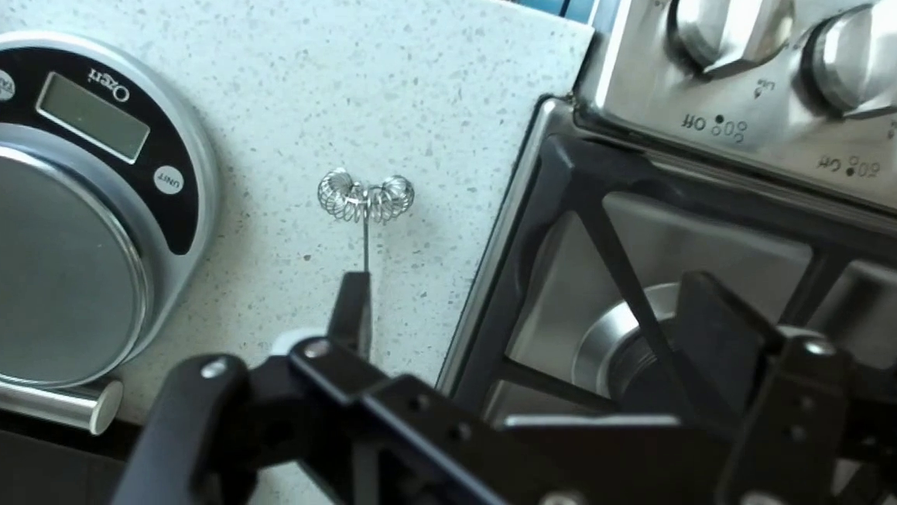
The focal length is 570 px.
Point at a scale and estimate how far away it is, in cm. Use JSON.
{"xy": [66, 184], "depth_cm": 27.8}
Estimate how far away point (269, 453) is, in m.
0.114
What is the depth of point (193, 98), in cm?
29.9
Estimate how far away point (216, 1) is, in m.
0.281
